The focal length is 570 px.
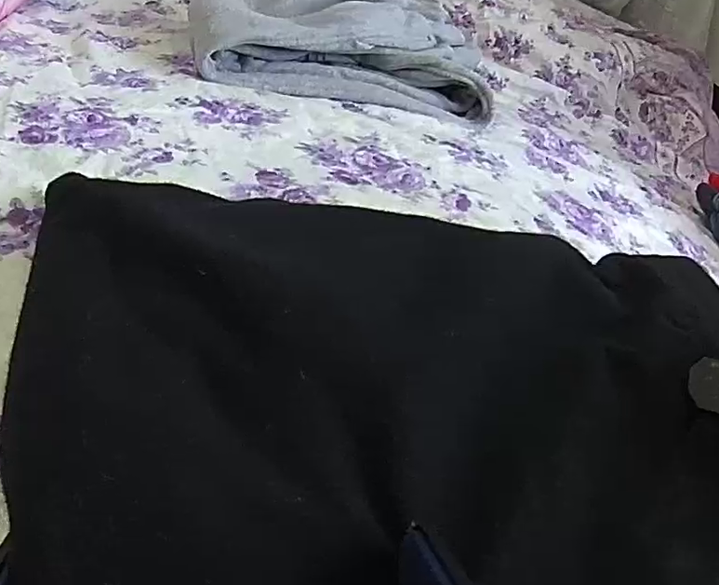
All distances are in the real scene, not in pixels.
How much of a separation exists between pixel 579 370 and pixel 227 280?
10.8 centimetres

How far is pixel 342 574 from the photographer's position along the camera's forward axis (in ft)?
0.344

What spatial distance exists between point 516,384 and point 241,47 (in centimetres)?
32.1

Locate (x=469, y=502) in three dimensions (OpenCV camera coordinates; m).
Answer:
(0.027, 0.047, 0.126)

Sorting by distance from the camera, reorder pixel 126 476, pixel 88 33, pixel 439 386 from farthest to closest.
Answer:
pixel 88 33
pixel 439 386
pixel 126 476

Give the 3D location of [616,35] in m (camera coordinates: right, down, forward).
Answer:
(0.413, -0.400, 0.759)

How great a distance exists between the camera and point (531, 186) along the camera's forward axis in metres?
0.384

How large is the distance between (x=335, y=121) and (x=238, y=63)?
90 mm

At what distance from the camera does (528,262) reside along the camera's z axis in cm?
19.8

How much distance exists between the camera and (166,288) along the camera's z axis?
0.146 metres

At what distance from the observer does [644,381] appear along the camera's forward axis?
0.171 meters

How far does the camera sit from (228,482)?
112 millimetres

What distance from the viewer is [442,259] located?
186mm

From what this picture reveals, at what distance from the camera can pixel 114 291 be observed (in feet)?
0.470

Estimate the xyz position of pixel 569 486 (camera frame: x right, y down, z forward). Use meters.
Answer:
(0.057, 0.047, 0.136)

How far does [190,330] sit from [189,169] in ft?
0.458

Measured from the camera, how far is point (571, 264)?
205 millimetres

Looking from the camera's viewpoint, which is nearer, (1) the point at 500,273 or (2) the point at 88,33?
(1) the point at 500,273

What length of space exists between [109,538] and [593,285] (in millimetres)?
178

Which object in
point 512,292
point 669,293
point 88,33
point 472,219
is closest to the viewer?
point 512,292

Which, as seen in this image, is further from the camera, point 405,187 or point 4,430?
point 405,187

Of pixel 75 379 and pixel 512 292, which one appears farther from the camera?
pixel 512 292

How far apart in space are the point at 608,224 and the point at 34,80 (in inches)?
15.59
